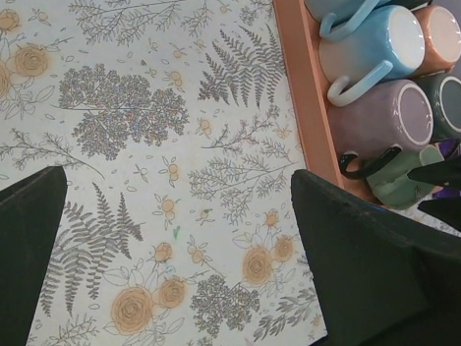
Side to side, the width of the dark mug seen at [388, 122] is about 0.076 m.
The z-distance from the camera to the tray is 0.459 m.
In this image, the depth of the dark mug seen at [388, 122] is roughly 0.411 m.
The tray seen at [299, 30] and the dark mug seen at [388, 122] sit about 0.145 m from each other.
Seen from the camera, the green cup seen at [392, 188] lies at a depth of 0.448 m.
